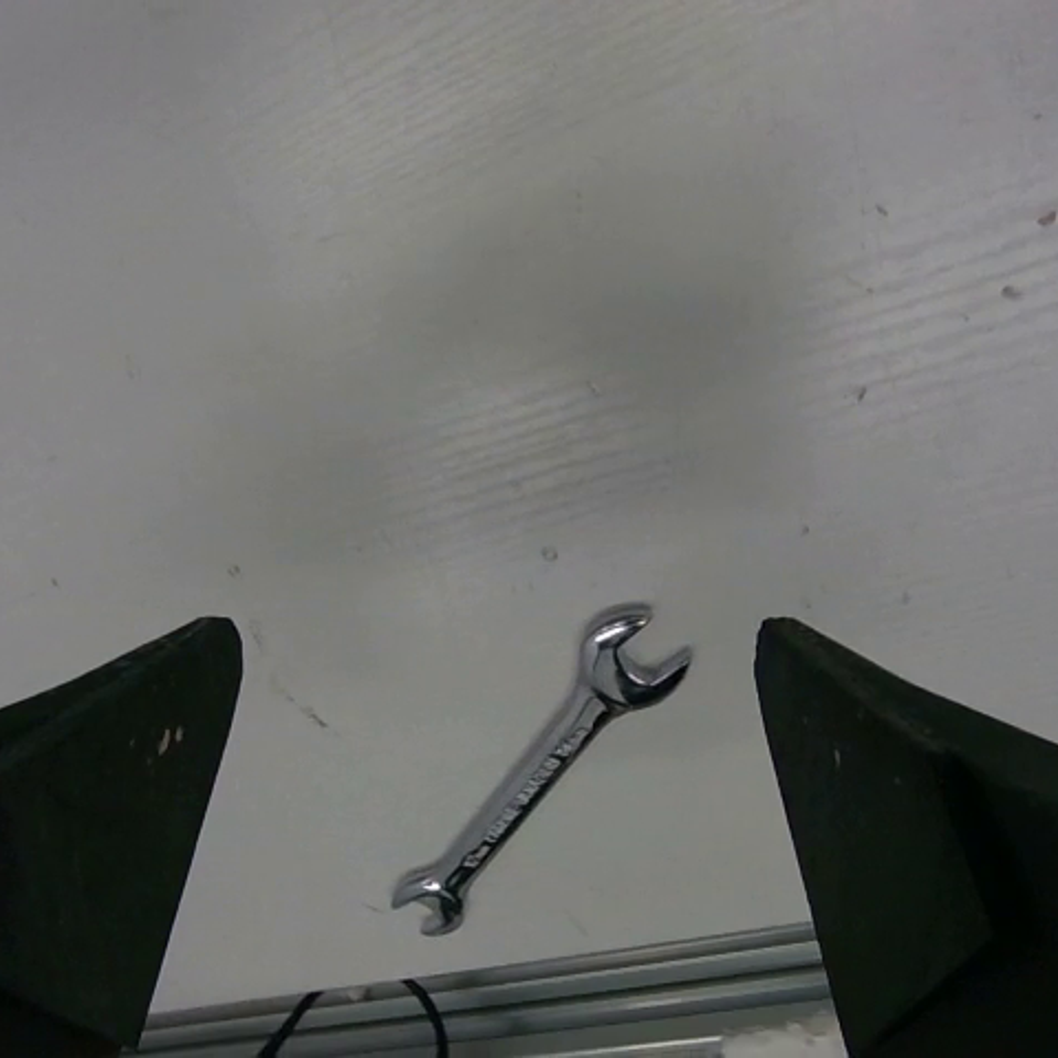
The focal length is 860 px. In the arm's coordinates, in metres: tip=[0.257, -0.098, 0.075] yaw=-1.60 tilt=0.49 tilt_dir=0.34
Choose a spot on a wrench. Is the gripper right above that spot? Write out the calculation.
Wrench: at (618, 684)
Spot straight below the gripper: (564, 479)
Gap right in the image ≈ 0.016 m
Gap up in the image ≈ -0.060 m
Image right, in the arm's axes = (cos(yaw), sin(yaw)) = (cos(-1.60), sin(-1.60)) = (-0.029, -1.000)
Image up, in the arm's axes = (-sin(yaw), cos(yaw)) = (1.000, -0.029)
Move = gap right × image right + gap up × image up = 0.016 × (-0.029, -1.000) + (-0.060) × (1.000, -0.029) = (-0.060, -0.014) m
New position = tip + move = (0.257, -0.098) + (-0.060, -0.014) = (0.197, -0.112) m
Distance to move = √((-0.060)² + (-0.014)²) = 0.062 m
Lined up (within 0.02 m)? 0.062 ≥ 0.02, so no
